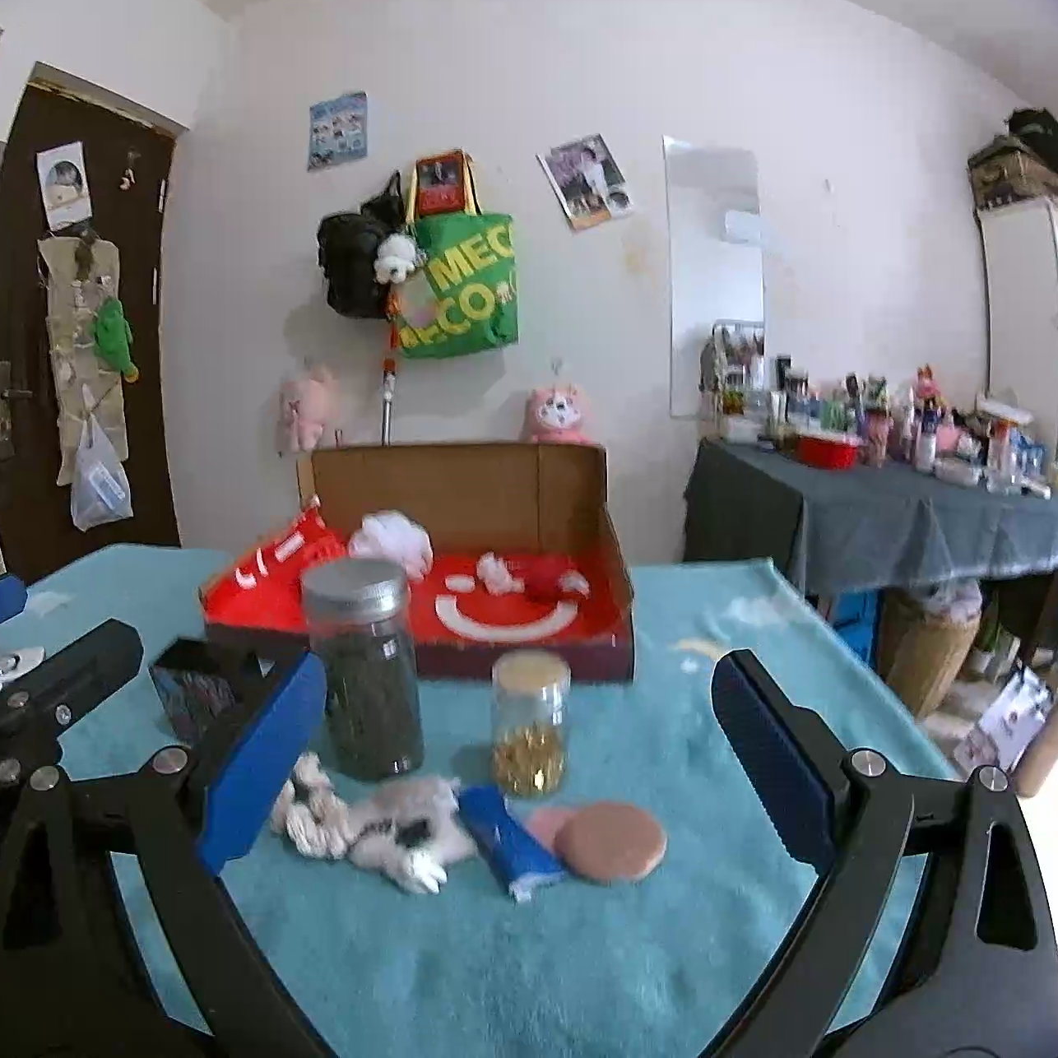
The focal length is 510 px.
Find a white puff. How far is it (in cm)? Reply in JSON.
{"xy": [393, 536], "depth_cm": 52.5}
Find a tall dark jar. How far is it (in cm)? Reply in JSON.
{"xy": [364, 668], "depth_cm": 24.4}
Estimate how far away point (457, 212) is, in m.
1.183
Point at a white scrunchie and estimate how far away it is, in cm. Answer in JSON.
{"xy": [311, 808], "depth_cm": 21.7}
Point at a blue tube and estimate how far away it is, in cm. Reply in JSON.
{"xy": [508, 841], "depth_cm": 20.9}
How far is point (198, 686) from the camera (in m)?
0.256
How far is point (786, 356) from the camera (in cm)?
133.2
